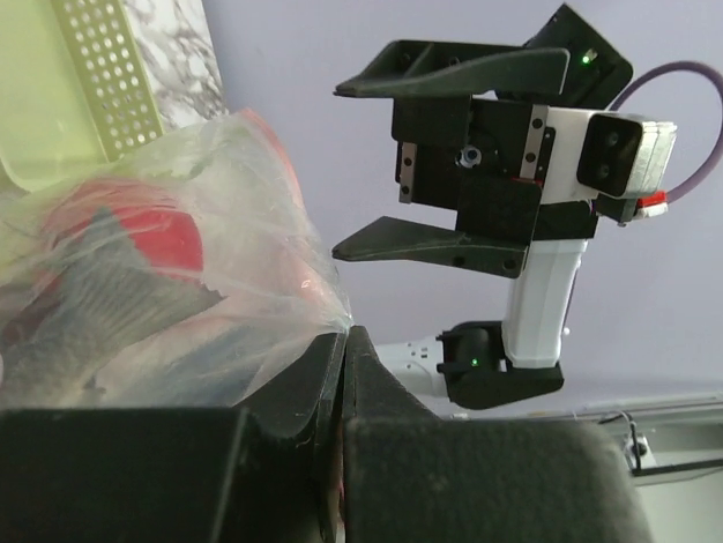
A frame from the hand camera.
> Can you tell how far point x=437, y=326 is from the camera? No need to be exact.
Around 878 millimeters.
> the camera and point x=668, y=394 less than 2000 millimeters apart?
Yes
> What's the depth to point x=541, y=380? No need to be exact.
491 millimeters.
> Depth of point x=449, y=110 from the viewer? No need to be exact.
That's 277 millimeters.
> Is the gap between the camera and point x=414, y=250 smaller than 380 millimeters?
Yes
> how far is it point x=75, y=44 to point x=449, y=110
No need to be exact.
They're about 463 millimeters apart.
